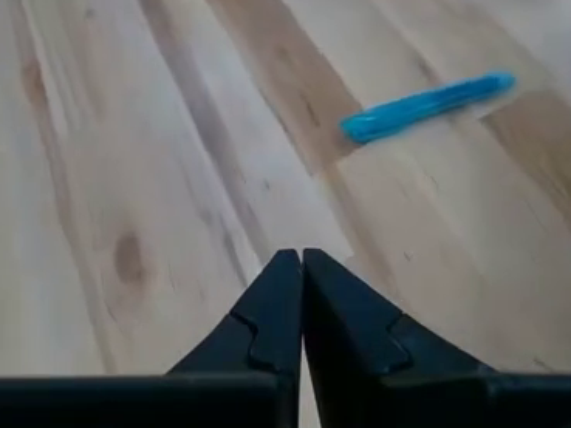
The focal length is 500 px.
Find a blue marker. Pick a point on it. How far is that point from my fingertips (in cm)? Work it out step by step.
Where the fingertips would meet: at (304, 269), depth: about 10.9 cm
Blue marker: at (387, 119), depth: about 26.0 cm
Ahead = object depth - fingertip depth = 26.0 - 10.9 = 15.1 cm
Right of the fingertips: about 5.8 cm
Down from the fingertips: about -5.2 cm
Total distance = sqrt(ahead^2 + right^2 + down^2) = sqrt(15.1^2 + 5.8^2 + (-5.2)^2) = 17.0 cm
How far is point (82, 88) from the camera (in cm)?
34.9
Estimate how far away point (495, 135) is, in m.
0.245
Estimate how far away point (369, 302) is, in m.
0.078
